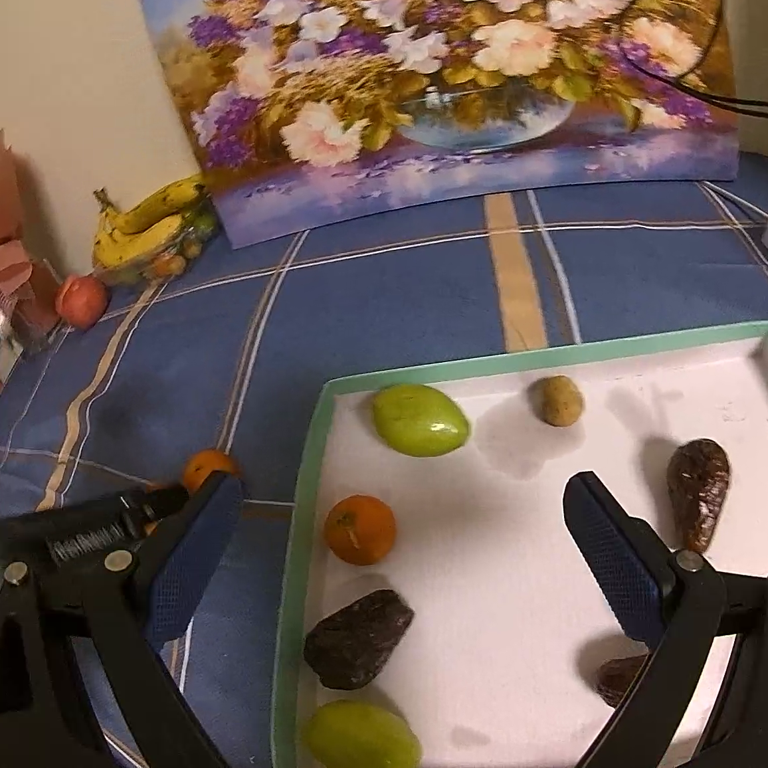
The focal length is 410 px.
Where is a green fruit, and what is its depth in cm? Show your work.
Location: (420, 419)
Opposite edges: (371, 420), (468, 420)
Size in pixels = 468 - 371 = 97 px
Real size ≈ 5.0 cm
Depth = focal length × real size / size in pixels = 410 × 5.0 / 97 = 21.1 cm
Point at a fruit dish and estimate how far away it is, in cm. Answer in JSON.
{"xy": [146, 223], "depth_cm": 43.3}
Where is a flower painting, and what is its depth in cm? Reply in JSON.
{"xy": [442, 57], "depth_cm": 29.0}
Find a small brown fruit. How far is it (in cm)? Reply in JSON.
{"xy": [559, 401], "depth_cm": 20.0}
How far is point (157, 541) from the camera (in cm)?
7.0
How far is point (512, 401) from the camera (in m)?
0.23
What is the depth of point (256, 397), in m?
0.28
